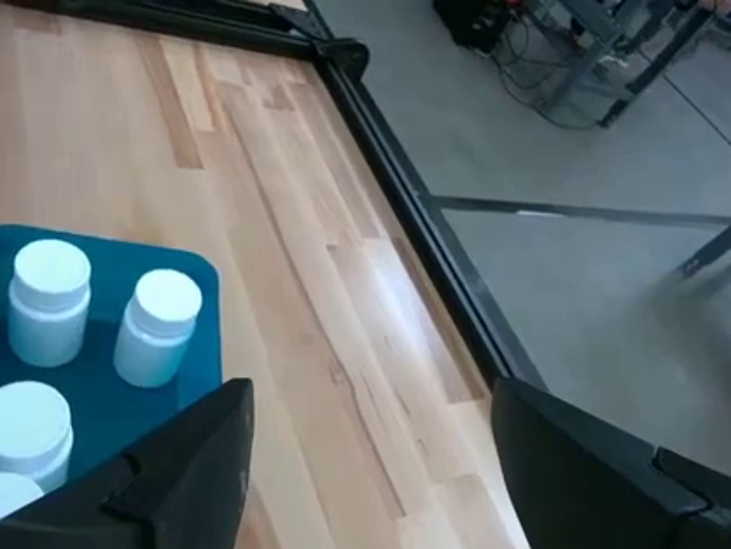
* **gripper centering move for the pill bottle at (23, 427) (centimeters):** 14.0 left and 7.3 down
